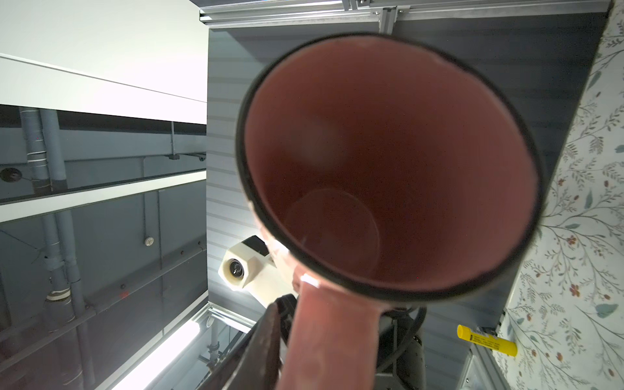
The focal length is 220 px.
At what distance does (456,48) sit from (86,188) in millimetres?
1929

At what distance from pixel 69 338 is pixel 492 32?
2.598 meters

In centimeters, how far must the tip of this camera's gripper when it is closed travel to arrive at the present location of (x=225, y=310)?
97.0

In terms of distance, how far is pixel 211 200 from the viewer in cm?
82.8

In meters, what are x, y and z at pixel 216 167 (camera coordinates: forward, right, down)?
(0.793, -0.305, -0.078)

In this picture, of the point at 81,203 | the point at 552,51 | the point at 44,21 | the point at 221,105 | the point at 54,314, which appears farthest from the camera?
the point at 54,314

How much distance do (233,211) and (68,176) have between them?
68.98 inches

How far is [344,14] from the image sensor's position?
55.5cm

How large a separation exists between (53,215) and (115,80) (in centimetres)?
86.9

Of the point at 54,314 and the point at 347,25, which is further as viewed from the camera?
the point at 54,314

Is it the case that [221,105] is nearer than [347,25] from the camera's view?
No

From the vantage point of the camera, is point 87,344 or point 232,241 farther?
point 87,344

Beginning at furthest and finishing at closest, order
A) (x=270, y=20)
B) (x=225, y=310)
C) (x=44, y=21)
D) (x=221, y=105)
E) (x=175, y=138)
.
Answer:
1. (x=175, y=138)
2. (x=44, y=21)
3. (x=225, y=310)
4. (x=221, y=105)
5. (x=270, y=20)

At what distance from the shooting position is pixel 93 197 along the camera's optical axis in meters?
1.365

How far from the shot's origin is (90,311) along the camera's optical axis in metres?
1.559

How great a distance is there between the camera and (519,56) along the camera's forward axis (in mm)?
477

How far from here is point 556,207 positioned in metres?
0.409

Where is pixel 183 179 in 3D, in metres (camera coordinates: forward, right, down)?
(1.980, -1.063, -0.087)

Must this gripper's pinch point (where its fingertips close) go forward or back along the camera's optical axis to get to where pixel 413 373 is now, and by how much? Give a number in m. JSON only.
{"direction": "forward", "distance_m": 0.128}

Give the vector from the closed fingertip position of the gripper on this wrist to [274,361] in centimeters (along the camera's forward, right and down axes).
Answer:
(-3.0, -0.7, -0.3)

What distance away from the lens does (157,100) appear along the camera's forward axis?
1.679 meters

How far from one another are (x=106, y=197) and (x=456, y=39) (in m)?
1.917

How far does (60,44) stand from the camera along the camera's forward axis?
111.8 centimetres

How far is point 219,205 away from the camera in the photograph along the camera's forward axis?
32.25 inches

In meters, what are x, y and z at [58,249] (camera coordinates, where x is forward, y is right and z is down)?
(1.380, -1.532, 0.355)

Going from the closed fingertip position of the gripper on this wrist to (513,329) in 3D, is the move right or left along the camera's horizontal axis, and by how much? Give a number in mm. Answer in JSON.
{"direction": "right", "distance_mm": 454}

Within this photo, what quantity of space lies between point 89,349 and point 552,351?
2.469m
